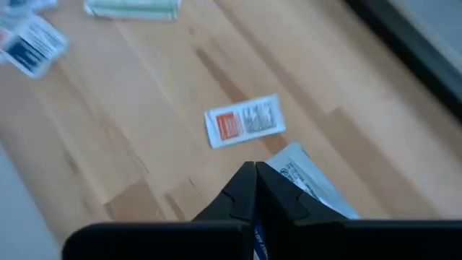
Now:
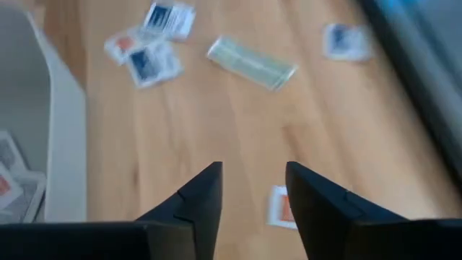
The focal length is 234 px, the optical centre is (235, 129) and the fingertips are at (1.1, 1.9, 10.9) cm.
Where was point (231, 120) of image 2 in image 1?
[140, 68]
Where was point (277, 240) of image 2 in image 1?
[229, 160]
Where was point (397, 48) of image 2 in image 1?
out of view
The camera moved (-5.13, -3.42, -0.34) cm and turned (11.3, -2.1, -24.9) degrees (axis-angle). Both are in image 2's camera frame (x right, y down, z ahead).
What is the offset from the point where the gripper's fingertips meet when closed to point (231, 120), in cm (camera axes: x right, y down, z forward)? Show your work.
In image 1: (140, 68)
Lens distortion: small
Corrected for the turn = (140, 68) rotated by (-11.3, 2.1, 24.9) degrees = (176, 84)
Shift in x = 176 - 231 = -55 px
Pixels from centre = 176 - 235 = -59 px
Depth = (focal length * move right - pixels from centre * move ahead) / shift = (234 * (-5.13) - (-59) * (-0.34)) / (-55) = (-1200.42 - 20.06) / (-55) = -1220.48 / (-55) = 22.2 cm
Right of the camera = (x - centre x) * depth / focal length = (231 - 235) * 22.2 / 234 = -0.4 cm
Down from the camera = (y - centre y) * depth / focal length = (120 - 129) * 22.2 / 234 = -0.9 cm
From the fingertips = (right, down, depth) - fingertips = (-0.4, -0.9, 22.2) - (1.1, 1.9, 10.9) = (-1.5, -2.8, 11.3) cm
Would the fingertips close on that exact spot? no
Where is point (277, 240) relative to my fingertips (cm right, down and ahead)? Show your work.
In image 1: (229, 160)
Lens distortion: small
Corrected for the turn = (229, 160) rotated by (-11.3, 2.1, 24.9) degrees = (214, 203)
Shift in x = 214 - 277 = -63 px
Pixels from centre = 214 - 235 = -21 px
Depth = (focal length * move right - pixels from centre * move ahead) / shift = (234 * (-5.13) - (-21) * (-0.34)) / (-63) = (-1200.42 - 7.14) / (-63) = -1207.56 / (-63) = 19.2 cm
Right of the camera = (x - centre x) * depth / focal length = (277 - 235) * 19.2 / 234 = 3.4 cm
Down from the camera = (y - centre y) * depth / focal length = (240 - 129) * 19.2 / 234 = 9.1 cm
From the fingertips = (right, down, depth) - fingertips = (3.4, 9.1, 19.2) - (1.1, 1.9, 10.9) = (2.3, 7.2, 8.3) cm
Would the fingertips close on that exact spot? no
